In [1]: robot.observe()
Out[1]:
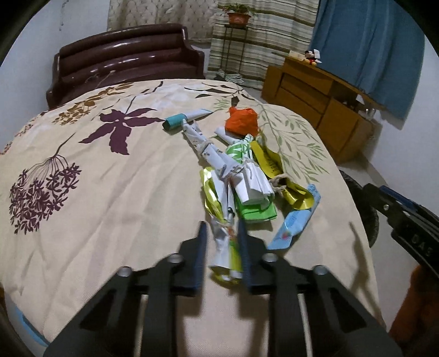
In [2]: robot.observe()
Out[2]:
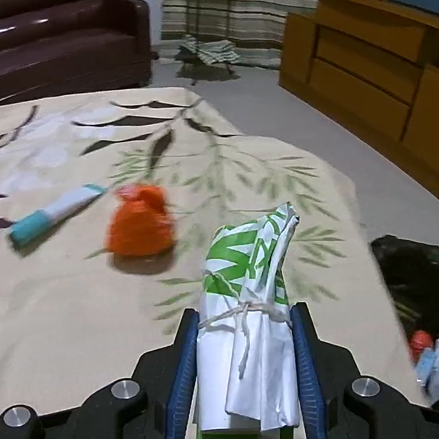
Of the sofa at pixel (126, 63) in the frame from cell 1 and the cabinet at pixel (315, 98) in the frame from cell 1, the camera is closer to the cabinet.
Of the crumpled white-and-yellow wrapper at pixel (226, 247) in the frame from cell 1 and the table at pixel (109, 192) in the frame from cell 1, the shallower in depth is the crumpled white-and-yellow wrapper.
